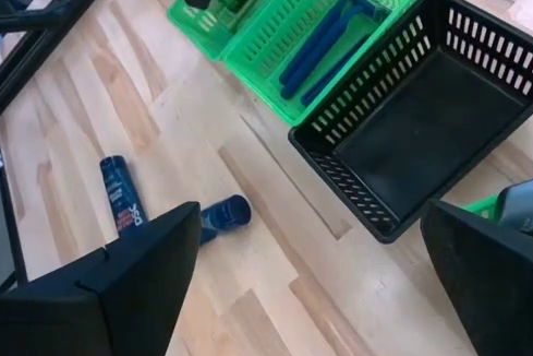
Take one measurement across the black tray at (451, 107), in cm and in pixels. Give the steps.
Real span ≈ 15.5 cm
Opposite edges: (330, 188), (509, 25)
Span in the image = sqrt((509 - 330)^2 + (188 - 25)^2) = 242 px
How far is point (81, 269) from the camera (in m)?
0.065
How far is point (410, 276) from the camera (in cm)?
26.1
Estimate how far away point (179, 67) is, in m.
0.441
